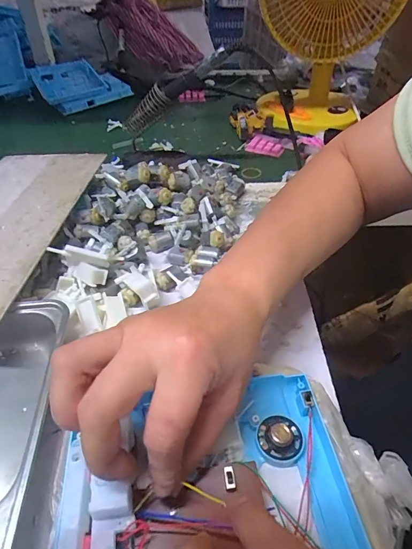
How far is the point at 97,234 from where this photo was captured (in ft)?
1.32

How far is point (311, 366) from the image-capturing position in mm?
314

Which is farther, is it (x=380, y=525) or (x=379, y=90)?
(x=379, y=90)

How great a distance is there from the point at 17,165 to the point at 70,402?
0.41m

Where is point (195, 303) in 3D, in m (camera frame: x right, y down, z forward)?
(-0.006, 0.018, 0.225)

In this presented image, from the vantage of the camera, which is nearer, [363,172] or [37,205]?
[363,172]

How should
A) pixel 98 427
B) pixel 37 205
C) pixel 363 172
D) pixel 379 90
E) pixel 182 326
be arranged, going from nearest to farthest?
pixel 98 427
pixel 182 326
pixel 363 172
pixel 37 205
pixel 379 90

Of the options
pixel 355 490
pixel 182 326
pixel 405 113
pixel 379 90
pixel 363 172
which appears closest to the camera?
pixel 182 326

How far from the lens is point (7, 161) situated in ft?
1.61

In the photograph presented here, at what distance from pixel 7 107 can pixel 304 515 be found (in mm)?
914

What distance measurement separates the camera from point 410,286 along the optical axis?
0.64 metres

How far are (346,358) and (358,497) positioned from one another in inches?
22.11

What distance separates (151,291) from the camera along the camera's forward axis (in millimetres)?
346

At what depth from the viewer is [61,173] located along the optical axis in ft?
1.52

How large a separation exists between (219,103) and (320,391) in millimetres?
683

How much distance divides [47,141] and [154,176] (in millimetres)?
434

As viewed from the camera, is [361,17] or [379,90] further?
[379,90]

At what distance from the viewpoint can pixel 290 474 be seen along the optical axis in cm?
22.6

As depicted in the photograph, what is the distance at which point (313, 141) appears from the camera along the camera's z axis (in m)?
0.61

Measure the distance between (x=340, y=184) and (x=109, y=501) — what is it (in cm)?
29.5

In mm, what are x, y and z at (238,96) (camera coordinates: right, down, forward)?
(70, -384, 788)

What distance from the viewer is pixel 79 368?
7.02 inches

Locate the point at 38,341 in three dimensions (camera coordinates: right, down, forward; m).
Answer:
(-0.150, 0.060, 0.327)
